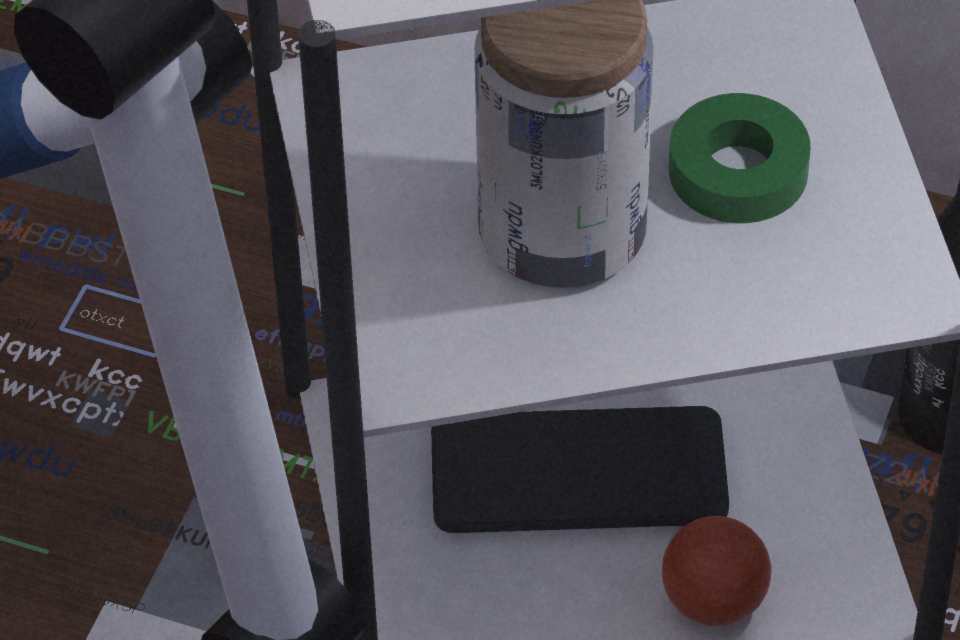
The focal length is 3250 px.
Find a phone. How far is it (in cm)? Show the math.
Position in the image: (579, 470)
Edges: (432, 474), (725, 464)
Apparent span = √((725 − 432)² + (474 − 464)²) = 293 px
True span ≈ 16.0 cm
Depth = focal length × true span ÷ apparent span = 3250 × 16.0 ÷ 293 = 177.5 cm
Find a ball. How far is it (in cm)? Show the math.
Position in the image: (716, 571)
Edges: (717, 516), (717, 625)
Apparent span = 625 − 516 = 109 px
True span ≈ 5.7 cm
Depth = focal length × true span ÷ apparent span = 3250 × 5.7 ÷ 109 = 170.0 cm
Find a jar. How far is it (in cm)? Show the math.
Position in the image: (564, 139)
Edges: (476, 146), (649, 142)
Apparent span = √((649 − 476)² + (146 − 142)²) = 173 px
True span ≈ 7.9 cm
Depth = focal length × true span ÷ apparent span = 3250 × 7.9 ÷ 173 = 148.4 cm
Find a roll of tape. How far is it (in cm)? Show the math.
Position in the image: (733, 185)
Edges: (669, 158), (809, 158)
Apparent span = 809 − 669 = 140 px
True span ≈ 6.7 cm
Depth = focal length × true span ÷ apparent span = 3250 × 6.7 ÷ 140 = 155.5 cm
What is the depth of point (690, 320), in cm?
151.6
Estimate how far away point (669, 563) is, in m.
1.693
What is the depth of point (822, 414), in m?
1.806
